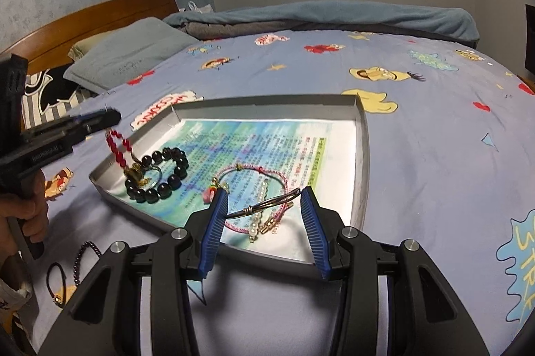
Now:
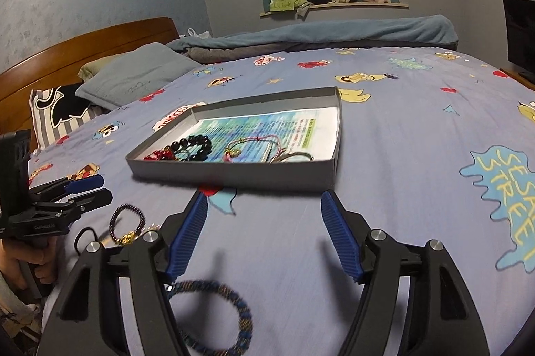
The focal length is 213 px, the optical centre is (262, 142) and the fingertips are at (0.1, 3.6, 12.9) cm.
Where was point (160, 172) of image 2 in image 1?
[122, 207]
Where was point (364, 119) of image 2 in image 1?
[391, 144]
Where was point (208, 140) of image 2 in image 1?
[184, 158]
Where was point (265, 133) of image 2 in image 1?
[257, 154]
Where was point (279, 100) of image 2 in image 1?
[280, 104]
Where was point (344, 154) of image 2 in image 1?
[365, 212]
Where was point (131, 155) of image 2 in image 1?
[95, 172]
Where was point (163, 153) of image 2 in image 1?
[130, 173]
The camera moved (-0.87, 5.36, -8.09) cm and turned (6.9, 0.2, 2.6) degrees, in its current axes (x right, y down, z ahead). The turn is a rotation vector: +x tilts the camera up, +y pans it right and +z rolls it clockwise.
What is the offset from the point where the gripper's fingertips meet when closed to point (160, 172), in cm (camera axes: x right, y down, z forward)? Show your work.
Same point in image 1: (122, 207)
Lens distortion: too large to triangulate
Estimated depth ≈ 24.4 cm
Right of the camera ≈ -12.9 cm
Down from the camera ≈ 3.8 cm
From the fingertips = (right, down, depth) - fingertips = (-12.9, 3.8, 24.4) - (0.1, 3.6, 12.9) = (-13.0, 0.2, 11.5) cm
Is that point where the fingertips would close? no
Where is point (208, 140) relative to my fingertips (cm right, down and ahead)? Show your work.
Same point in image 1: (184, 158)
Lens distortion: small
Corrected for the turn = (184, 158) rotated by (-6.9, -0.2, -2.6) degrees = (183, 188)
Shift in y = 188 - 140 = 48 px
Pixels from centre = 188 - 142 = 46 px
Depth = (focal length * move down - pixels from centre * move ahead) / shift = (213 * 5.36 - 46 * (-8.09)) / 48 = (1141.68 - (-372.14)) / 48 = 1513.82 / 48 = 31.5 cm
Right of the camera = (x - centre x) * depth / focal length = (208 - 262) * 31.5 / 213 = -8.0 cm
Down from the camera = (y - centre y) * depth / focal length = (140 - 142) * 31.5 / 213 = -0.3 cm
From the fingertips = (right, down, depth) - fingertips = (-8.0, -0.3, 31.5) - (0.1, 3.6, 12.9) = (-8.1, -3.9, 18.6) cm
Is that point where the fingertips would close? no
